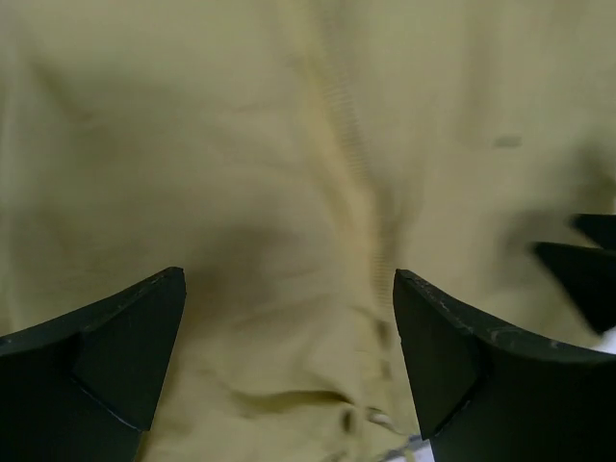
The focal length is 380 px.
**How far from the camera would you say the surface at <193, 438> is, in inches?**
9.9

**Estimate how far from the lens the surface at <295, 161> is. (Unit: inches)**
9.0

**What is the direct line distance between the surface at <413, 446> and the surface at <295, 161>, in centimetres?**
37.2

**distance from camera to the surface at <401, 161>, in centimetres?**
25.4

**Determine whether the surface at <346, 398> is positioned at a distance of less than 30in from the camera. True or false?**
true

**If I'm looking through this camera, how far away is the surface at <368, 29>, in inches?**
8.4

